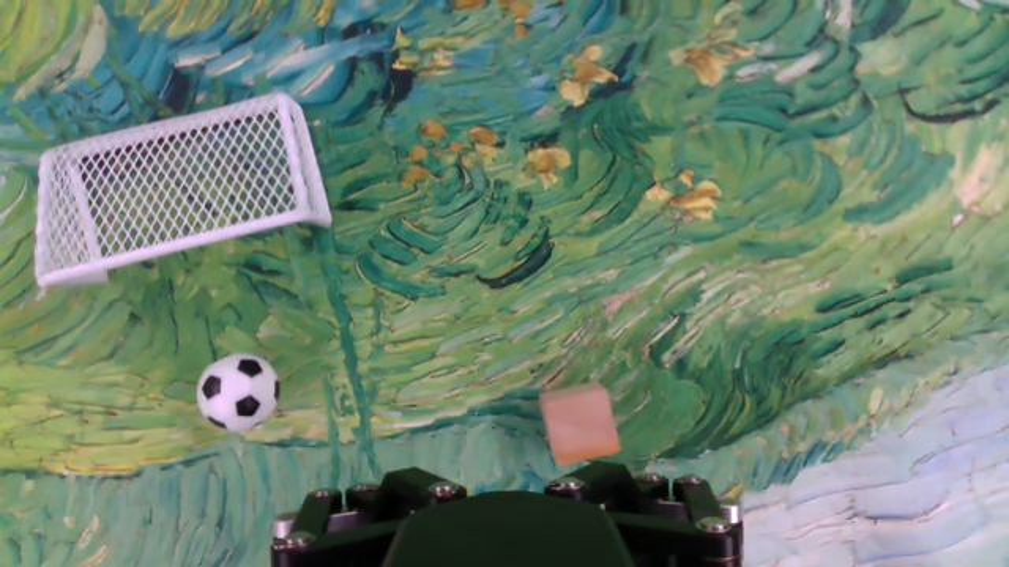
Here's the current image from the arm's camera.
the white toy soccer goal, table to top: 56 mm
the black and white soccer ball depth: 317 mm
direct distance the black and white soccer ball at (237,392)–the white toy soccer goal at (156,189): 109 mm
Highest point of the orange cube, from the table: 29 mm
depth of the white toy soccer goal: 343 mm
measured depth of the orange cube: 331 mm
